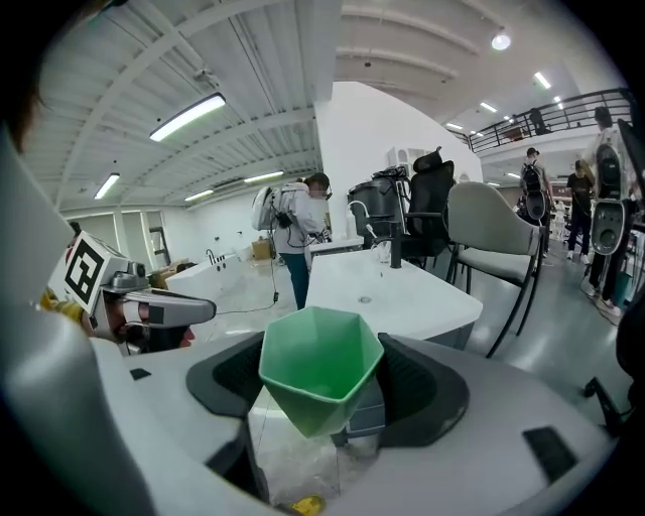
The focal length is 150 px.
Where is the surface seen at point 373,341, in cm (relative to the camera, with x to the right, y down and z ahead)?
(3.5, 5.8, 9.7)

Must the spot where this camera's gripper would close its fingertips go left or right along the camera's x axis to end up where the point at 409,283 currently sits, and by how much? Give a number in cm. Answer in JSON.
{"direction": "right", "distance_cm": 27.1}

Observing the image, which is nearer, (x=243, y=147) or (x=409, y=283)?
(x=409, y=283)

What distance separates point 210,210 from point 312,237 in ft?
18.333

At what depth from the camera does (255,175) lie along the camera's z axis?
4015mm

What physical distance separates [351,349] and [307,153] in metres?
4.528

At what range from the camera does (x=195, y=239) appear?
494.7cm

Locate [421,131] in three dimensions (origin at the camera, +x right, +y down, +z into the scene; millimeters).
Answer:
(2052, -2650, 2304)

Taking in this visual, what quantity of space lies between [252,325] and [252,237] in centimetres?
429.2

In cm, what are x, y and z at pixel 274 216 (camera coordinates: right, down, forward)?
(-41.5, -35.8, 123.9)

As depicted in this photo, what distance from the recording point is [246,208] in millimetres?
4863

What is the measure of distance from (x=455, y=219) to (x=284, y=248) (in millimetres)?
1223

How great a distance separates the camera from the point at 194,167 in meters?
2.750

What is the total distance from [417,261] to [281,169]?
4.422 metres

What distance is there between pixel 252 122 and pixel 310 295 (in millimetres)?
3013

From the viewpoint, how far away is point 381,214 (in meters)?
1.474

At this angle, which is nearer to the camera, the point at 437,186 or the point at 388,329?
the point at 388,329

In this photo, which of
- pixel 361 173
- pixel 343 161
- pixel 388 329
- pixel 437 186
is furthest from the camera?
pixel 361 173

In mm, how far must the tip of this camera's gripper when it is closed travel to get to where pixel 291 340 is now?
20

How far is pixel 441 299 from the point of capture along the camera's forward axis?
0.311 meters

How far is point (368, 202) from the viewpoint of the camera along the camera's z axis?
1.543m

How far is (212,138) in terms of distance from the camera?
192.2 centimetres

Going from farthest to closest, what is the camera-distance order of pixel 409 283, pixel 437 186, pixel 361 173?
pixel 361 173
pixel 437 186
pixel 409 283

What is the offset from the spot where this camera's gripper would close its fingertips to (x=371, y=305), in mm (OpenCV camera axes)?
(126, 66, 255)

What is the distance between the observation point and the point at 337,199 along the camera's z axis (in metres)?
1.883

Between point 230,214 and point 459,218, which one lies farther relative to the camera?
point 230,214

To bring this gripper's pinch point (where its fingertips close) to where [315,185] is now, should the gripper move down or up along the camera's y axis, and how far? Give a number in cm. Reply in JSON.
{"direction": "up", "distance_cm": 70.9}
